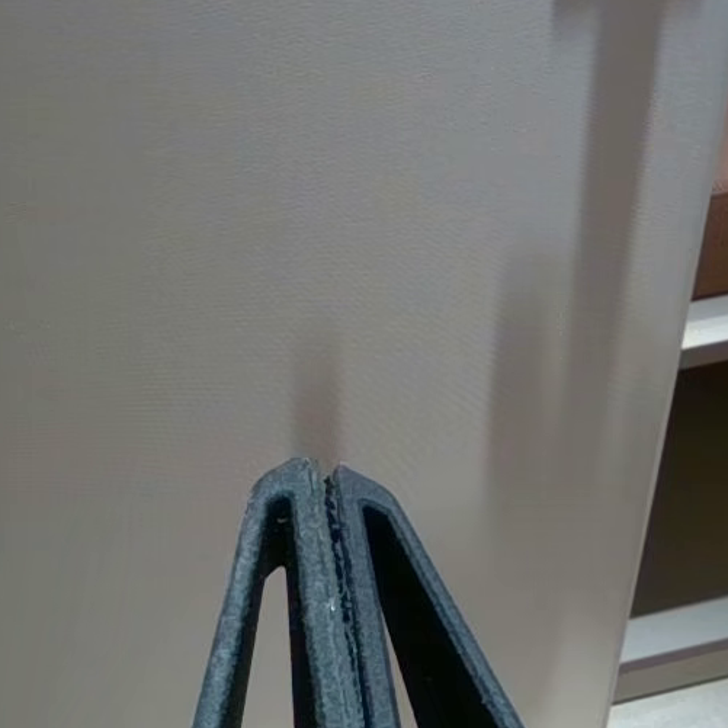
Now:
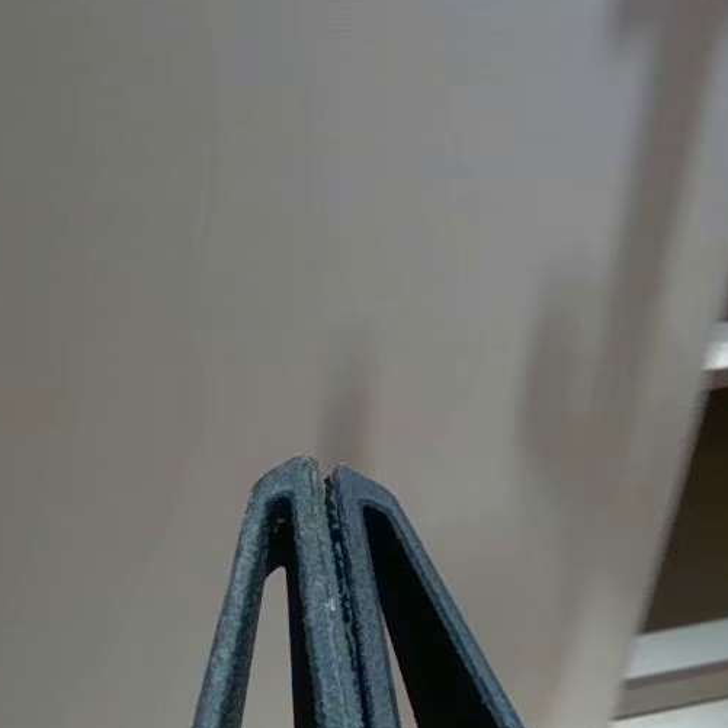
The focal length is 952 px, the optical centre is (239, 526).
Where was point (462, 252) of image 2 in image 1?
[424, 246]
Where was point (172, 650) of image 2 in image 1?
[161, 653]
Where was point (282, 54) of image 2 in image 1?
[228, 60]
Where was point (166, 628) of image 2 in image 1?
[154, 631]
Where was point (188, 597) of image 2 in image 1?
[173, 600]
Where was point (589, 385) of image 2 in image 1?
[562, 372]
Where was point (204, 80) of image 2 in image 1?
[151, 90]
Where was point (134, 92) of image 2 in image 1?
[83, 105]
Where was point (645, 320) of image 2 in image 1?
[615, 304]
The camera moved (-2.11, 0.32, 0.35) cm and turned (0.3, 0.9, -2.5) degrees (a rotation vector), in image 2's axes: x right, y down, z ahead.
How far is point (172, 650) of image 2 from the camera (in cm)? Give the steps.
In image 1: (161, 653)
Lens distortion: small
With the camera's turn undone = (161, 653) rotated by (-0.3, -0.9, 2.5) degrees = (140, 654)
Parallax in x = 140 - 172 = -32 px
Pixels from centre = 140 - 239 = -99 px
Depth = (focal length * move right - pixels from centre * move ahead) / parallax = (952 * (-2.11) - (-99) * 0.35) / (-32) = (-2008.72 - (-34.65)) / (-32) = -1974.07 / (-32) = 61.7 cm
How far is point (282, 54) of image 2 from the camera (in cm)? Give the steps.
In image 1: (228, 60)
Lens distortion: small
With the camera's turn undone = (228, 60) rotated by (-0.3, -0.9, 2.5) degrees = (233, 66)
Parallax in x = 233 - 282 = -49 px
Pixels from centre = 233 - 239 = -6 px
Depth = (focal length * move right - pixels from centre * move ahead) / parallax = (952 * (-2.11) - (-6) * 0.35) / (-49) = (-2008.72 - (-2.1)) / (-49) = -2006.62 / (-49) = 41.0 cm
